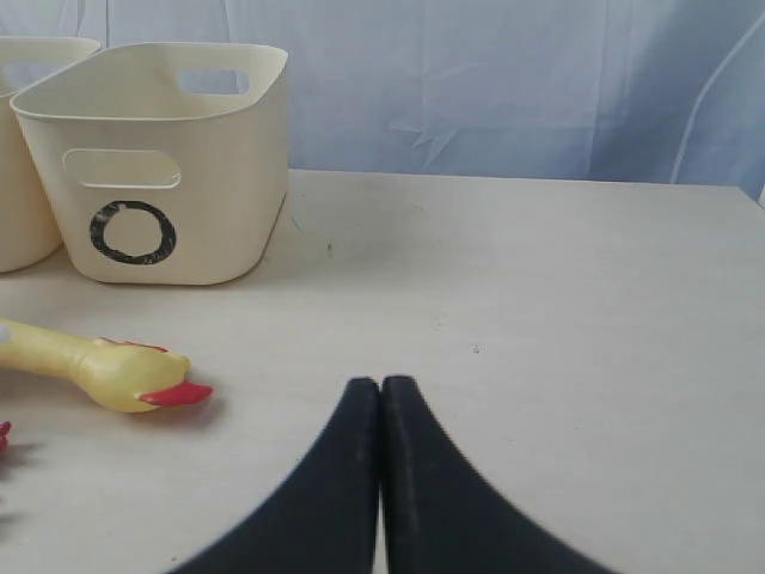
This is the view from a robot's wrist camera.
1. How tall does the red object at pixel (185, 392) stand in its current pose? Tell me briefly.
It's 0.025 m tall.
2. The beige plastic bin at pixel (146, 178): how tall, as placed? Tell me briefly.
I'd say 0.146 m.
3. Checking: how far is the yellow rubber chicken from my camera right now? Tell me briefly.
0.347 m.
